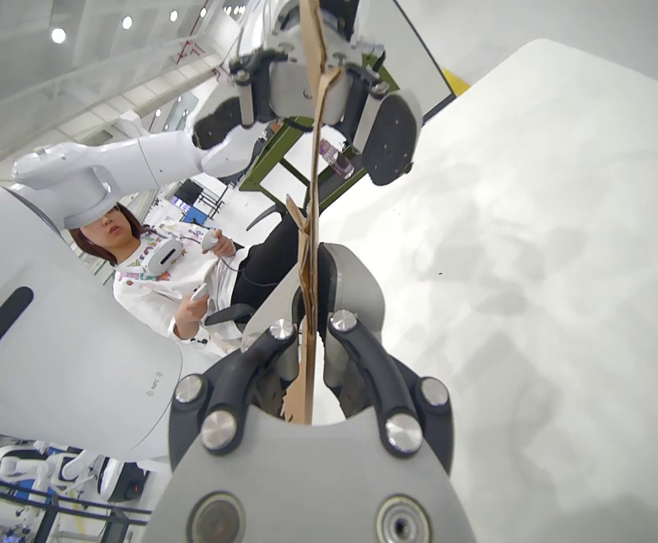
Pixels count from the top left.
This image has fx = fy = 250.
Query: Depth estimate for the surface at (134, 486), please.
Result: 215 centimetres
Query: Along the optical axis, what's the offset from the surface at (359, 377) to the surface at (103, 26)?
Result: 344 centimetres
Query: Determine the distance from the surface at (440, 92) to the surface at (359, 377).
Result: 142 centimetres
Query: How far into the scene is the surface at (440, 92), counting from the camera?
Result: 111 centimetres
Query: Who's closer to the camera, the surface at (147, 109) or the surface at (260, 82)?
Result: The surface at (260, 82)
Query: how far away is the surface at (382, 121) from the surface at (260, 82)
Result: 9 centimetres
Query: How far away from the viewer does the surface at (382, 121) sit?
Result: 16 centimetres
